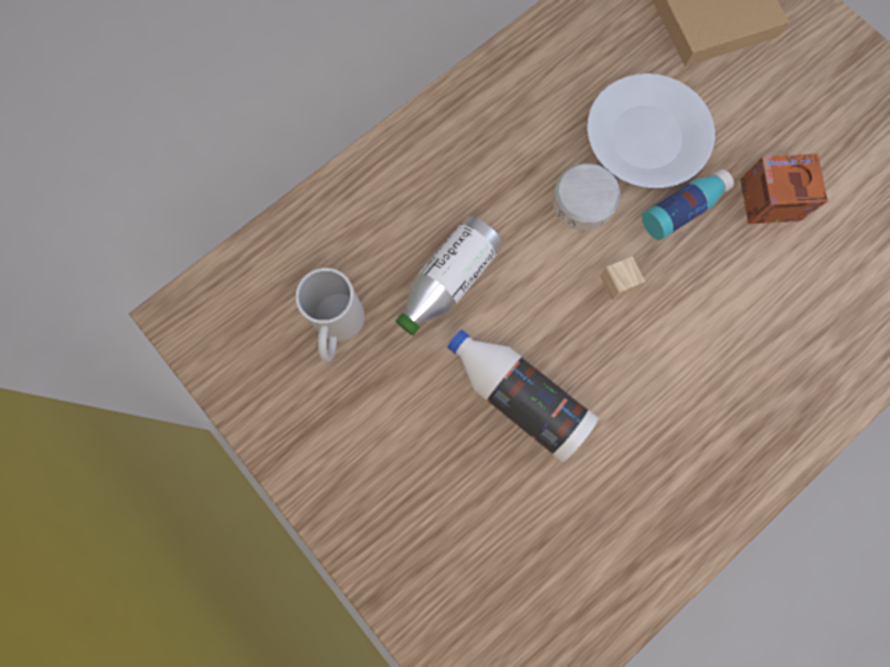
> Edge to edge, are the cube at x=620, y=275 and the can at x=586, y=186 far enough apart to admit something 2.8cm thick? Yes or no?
yes
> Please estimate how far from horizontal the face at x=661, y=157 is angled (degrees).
1
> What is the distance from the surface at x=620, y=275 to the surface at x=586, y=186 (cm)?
12.9
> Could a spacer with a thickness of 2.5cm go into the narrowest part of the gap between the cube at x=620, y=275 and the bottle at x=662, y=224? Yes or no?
yes
